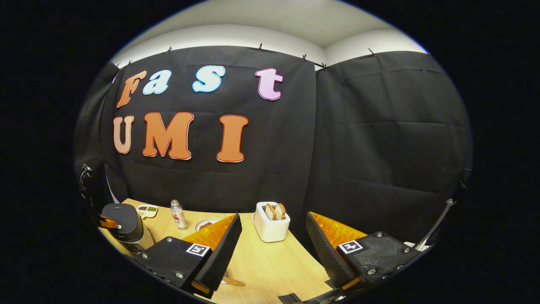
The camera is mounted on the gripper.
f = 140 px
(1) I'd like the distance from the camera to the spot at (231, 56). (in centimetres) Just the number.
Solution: 67.6
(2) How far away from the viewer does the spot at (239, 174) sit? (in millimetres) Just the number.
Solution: 818
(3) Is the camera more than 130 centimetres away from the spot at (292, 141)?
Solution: No.
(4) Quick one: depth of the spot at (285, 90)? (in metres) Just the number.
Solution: 0.864
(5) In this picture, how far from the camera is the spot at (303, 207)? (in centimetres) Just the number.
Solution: 96.5
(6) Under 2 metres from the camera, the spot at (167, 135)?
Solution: Yes.
